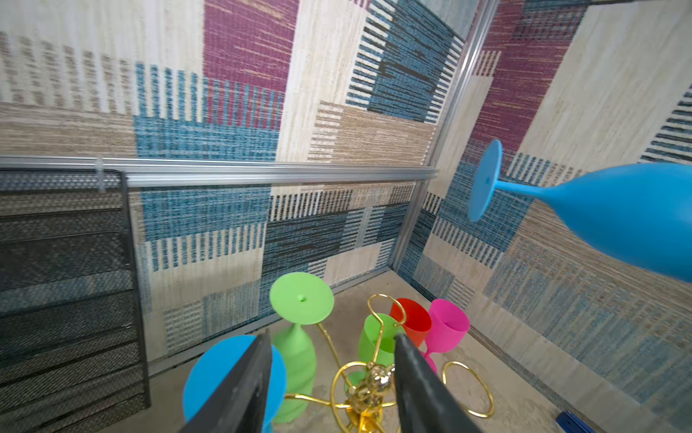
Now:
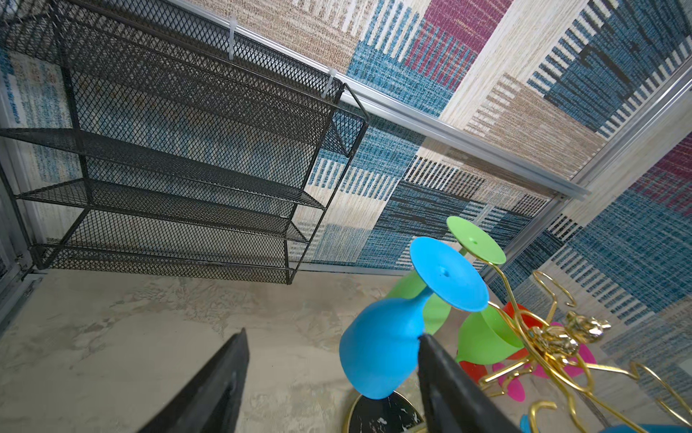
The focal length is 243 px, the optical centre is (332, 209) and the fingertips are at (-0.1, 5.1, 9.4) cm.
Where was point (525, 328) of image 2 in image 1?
[344, 388]
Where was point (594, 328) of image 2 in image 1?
[382, 379]
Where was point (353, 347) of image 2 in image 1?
out of view
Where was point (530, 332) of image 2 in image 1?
[347, 393]
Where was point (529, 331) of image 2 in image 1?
[347, 392]
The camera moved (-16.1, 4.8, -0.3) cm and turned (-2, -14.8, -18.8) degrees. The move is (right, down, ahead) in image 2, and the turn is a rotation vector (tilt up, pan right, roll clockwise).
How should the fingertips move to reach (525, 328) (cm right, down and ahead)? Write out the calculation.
Same point in image 1: (344, 388)
Lens distortion: small
With the camera's turn undone = (344, 388) rotated by (2, 14.8, 18.8) degrees = (349, 382)
Shift in x = 349 - 525 = -176 px
Pixels from centre = 349 - 332 = 17 px
Depth = (focal length · move right - pixels from centre · move ahead) / shift = (243 · (-16.1) - 17 · (-0.3)) / (-176) = (-3912.3 - (-5.1)) / (-176) = -3907.2 / (-176) = 22.2 cm
Right of the camera ≈ 17.7 cm
Down from the camera ≈ 10.2 cm
From the fingertips = (right, down, depth) - fingertips = (17.7, 10.2, 22.2) - (-0.1, 5.1, 9.4) = (17.8, 5.1, 12.8) cm
Between the fingers? no
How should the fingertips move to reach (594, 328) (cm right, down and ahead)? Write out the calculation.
Same point in image 1: (382, 379)
Lens distortion: small
With the camera's turn undone = (382, 379) rotated by (2, 14.8, 18.8) degrees = (388, 394)
Shift in x = 388 - 594 = -206 px
Pixels from centre = 388 - 332 = 56 px
Depth = (focal length · move right - pixels from centre · move ahead) / shift = (243 · (-16.1) - 56 · (-0.3)) / (-206) = (-3912.3 - (-16.8)) / (-206) = -3895.5 / (-206) = 18.9 cm
Right of the camera ≈ 20.4 cm
Down from the camera ≈ 8.7 cm
From the fingertips = (right, down, depth) - fingertips = (20.4, 8.7, 18.9) - (-0.1, 5.1, 9.4) = (20.5, 3.6, 9.5) cm
Between the fingers? no
